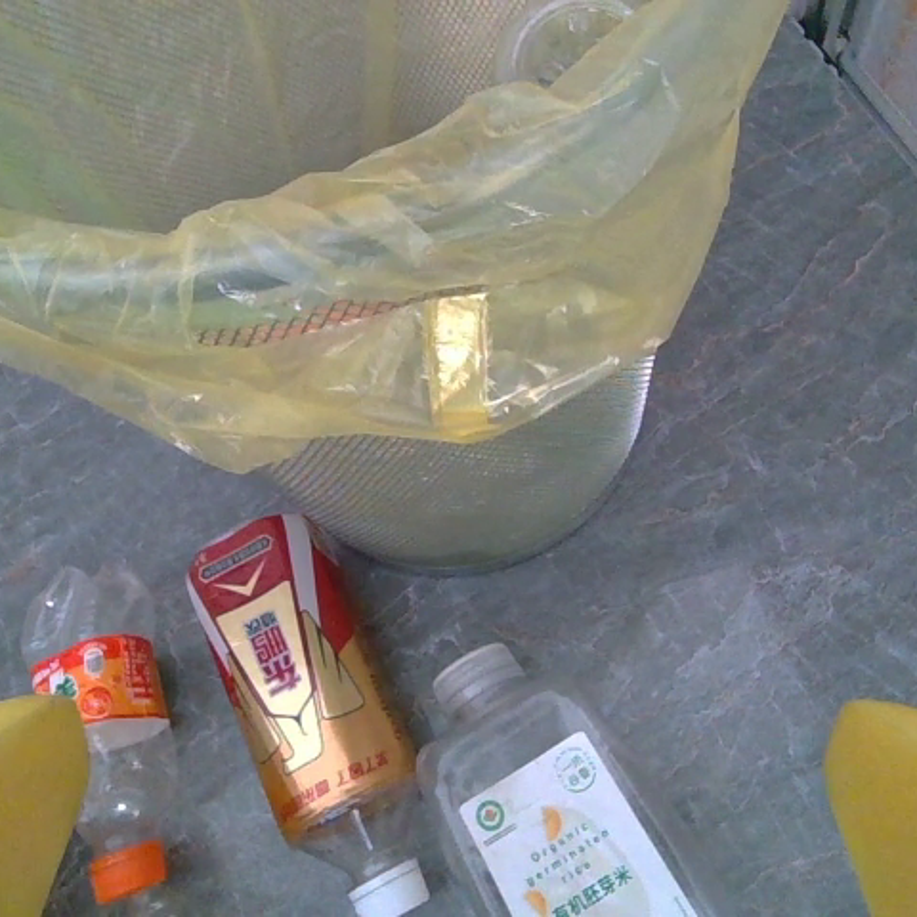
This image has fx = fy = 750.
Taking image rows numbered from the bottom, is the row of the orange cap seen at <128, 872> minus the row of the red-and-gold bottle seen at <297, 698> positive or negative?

negative

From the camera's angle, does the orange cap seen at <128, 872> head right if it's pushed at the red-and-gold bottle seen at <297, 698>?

yes

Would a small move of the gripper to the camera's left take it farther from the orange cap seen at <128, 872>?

no

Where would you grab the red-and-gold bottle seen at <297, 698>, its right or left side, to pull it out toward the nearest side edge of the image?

left

